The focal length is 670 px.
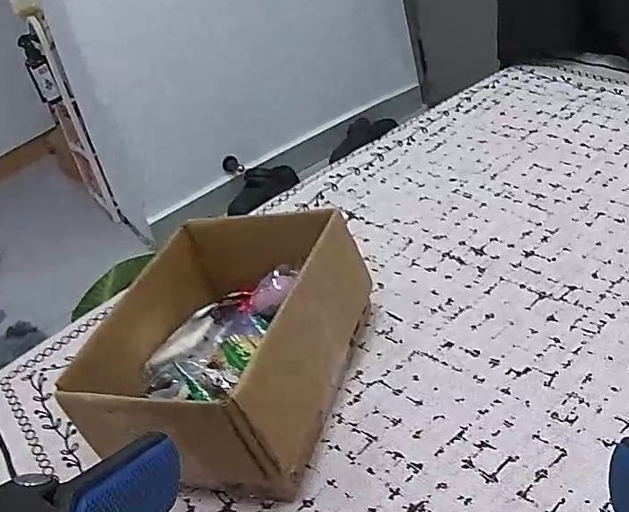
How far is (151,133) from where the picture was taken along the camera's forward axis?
1570mm

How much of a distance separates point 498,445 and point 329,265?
16.7 centimetres

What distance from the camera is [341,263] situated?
18.77 inches

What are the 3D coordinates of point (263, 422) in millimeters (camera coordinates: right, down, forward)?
(-30, 94, 375)

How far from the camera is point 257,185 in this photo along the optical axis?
1637 millimetres

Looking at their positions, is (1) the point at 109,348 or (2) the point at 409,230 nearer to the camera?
(1) the point at 109,348

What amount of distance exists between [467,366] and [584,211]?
20.6 centimetres

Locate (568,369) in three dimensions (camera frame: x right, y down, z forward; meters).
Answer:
(0.164, 0.073, 0.409)

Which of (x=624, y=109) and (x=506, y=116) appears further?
(x=506, y=116)

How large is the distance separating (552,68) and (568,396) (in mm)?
547

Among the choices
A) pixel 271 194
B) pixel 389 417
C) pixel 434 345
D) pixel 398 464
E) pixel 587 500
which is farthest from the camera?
pixel 271 194

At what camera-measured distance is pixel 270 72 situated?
1680mm

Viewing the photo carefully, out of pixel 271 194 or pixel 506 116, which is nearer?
pixel 506 116

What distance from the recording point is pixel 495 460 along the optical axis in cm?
37.2

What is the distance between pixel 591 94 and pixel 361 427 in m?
0.51

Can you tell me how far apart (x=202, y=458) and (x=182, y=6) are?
4.367ft

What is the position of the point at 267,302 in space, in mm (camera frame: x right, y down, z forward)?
(-35, 34, 496)

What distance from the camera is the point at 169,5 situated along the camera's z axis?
147.3 centimetres

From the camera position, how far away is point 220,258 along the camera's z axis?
1.841ft

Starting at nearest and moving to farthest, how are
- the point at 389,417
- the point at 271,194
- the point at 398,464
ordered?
1. the point at 398,464
2. the point at 389,417
3. the point at 271,194

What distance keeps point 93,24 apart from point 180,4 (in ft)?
0.70

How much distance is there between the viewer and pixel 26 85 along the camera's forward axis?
8.054ft

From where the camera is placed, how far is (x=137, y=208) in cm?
167.8
